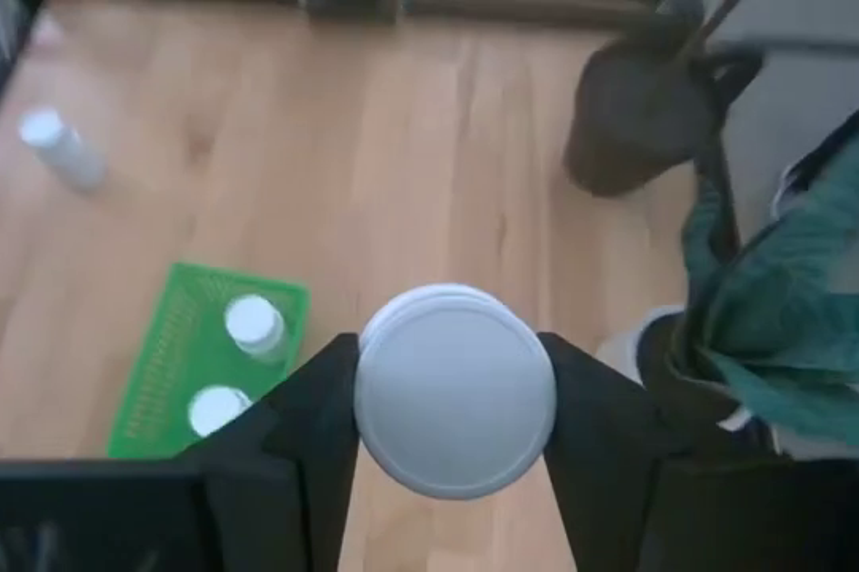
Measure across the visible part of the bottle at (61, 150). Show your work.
True span ≈ 3.7 cm
Endpoints: (47, 165), (76, 136)
Apparent span = √((76 − 47)² + (165 − 136)²) = 41 px
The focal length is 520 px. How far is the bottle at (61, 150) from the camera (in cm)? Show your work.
Distance = focal length × true span / apparent span = 520 × 3.7 / 41 = 46.9 cm
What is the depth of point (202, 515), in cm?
4.0
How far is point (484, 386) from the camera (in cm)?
9.0
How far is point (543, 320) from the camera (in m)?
0.46
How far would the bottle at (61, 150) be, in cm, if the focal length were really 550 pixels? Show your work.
Distance = focal length × true span / apparent span = 550 × 3.7 / 41 = 49.6 cm
